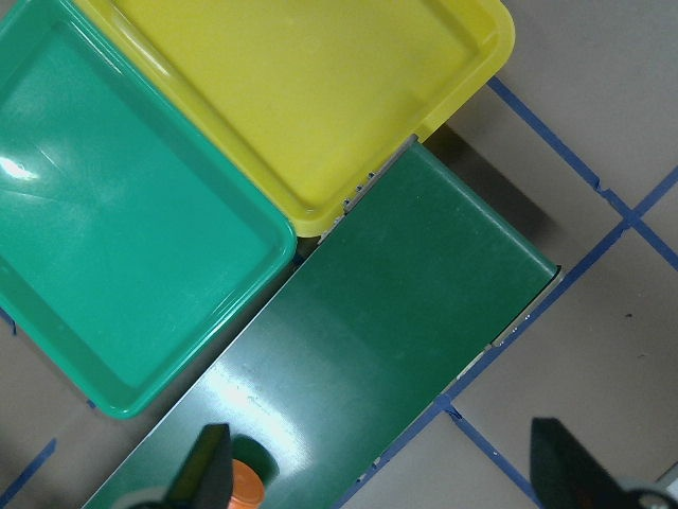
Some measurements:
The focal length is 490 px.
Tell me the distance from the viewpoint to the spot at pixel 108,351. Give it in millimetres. 478 millimetres, roughly.
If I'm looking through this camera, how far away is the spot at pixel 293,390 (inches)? 15.7 inches, roughly.
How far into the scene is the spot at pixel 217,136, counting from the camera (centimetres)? Roughly 43.3 centimetres from the viewpoint.
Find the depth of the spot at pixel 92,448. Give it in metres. Depth: 0.489 metres.
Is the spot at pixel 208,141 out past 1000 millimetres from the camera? no
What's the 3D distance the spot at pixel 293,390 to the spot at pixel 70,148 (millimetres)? Somewhere around 311 millimetres.
